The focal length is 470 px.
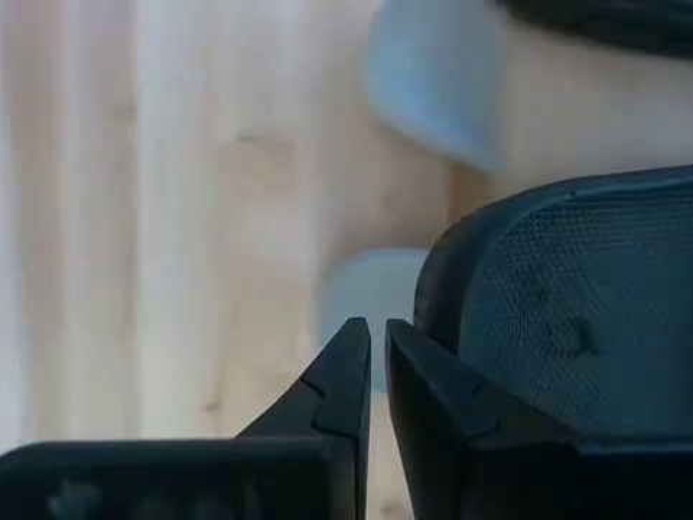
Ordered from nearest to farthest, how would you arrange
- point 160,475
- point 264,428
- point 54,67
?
point 160,475 < point 264,428 < point 54,67

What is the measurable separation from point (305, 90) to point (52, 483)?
25.6 centimetres

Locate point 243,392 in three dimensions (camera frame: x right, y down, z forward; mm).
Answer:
(-60, 77, 272)

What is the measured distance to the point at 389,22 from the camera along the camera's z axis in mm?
260

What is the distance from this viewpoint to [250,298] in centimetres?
26.9

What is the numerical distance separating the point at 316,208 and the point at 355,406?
208 mm

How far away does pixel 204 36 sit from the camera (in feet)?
0.856

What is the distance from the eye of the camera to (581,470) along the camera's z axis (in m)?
0.035

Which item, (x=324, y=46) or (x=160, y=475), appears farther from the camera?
(x=324, y=46)

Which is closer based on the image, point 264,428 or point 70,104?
point 264,428

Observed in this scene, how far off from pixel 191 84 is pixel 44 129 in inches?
3.45

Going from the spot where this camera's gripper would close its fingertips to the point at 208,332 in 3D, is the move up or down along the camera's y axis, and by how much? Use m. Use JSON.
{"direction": "down", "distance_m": 0.024}

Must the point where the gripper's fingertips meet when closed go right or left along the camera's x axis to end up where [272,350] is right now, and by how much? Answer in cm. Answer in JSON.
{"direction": "left", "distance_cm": 5.3}

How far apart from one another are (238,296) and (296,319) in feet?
0.117

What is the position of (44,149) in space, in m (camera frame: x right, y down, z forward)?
(-0.172, -0.063, 0.262)

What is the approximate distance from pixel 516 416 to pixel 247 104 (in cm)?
24.1

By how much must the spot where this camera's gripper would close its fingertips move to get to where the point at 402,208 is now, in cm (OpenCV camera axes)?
(2.2, -4.7, 15.9)

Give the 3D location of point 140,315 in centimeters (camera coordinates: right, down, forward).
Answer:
(-11.8, 3.2, 26.8)

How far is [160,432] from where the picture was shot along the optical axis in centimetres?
27.2

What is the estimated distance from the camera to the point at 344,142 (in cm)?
26.6

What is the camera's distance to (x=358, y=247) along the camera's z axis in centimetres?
26.9

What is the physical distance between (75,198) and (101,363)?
9.6cm

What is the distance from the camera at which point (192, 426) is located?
272 millimetres

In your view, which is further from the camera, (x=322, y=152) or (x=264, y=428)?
(x=322, y=152)

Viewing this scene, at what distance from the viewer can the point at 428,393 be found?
0.233 ft

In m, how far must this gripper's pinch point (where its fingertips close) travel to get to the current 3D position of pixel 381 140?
0.179

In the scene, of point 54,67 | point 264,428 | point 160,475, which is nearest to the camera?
point 160,475
